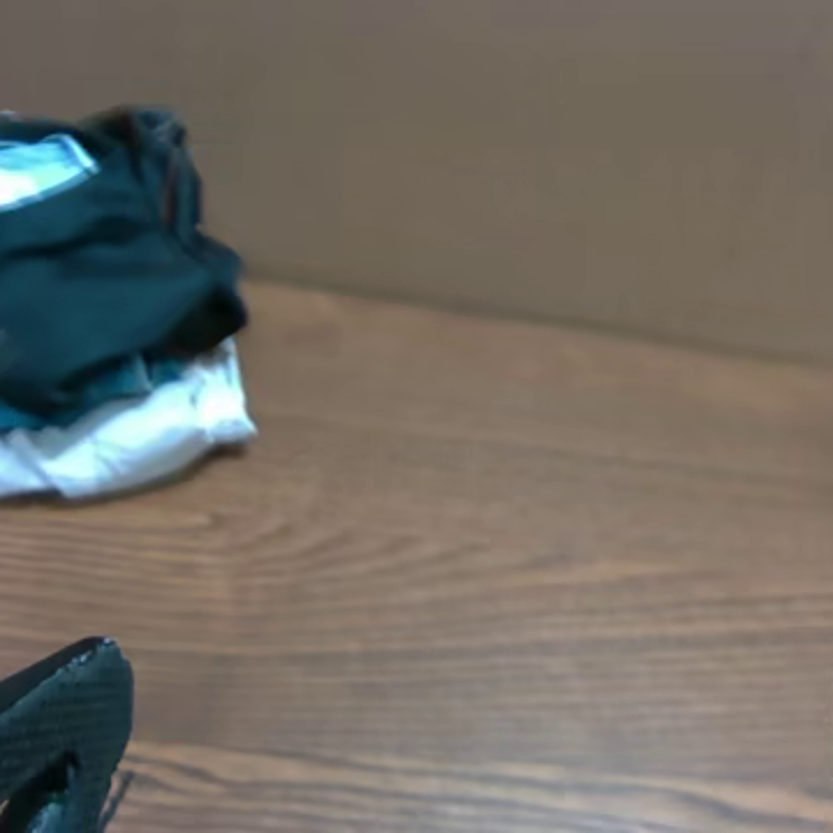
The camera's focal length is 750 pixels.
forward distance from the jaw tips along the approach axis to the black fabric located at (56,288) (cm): 27
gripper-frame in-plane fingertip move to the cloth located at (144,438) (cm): 17 to the left, 10 down
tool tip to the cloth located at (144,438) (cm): 32
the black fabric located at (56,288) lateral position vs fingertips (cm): 20 to the left
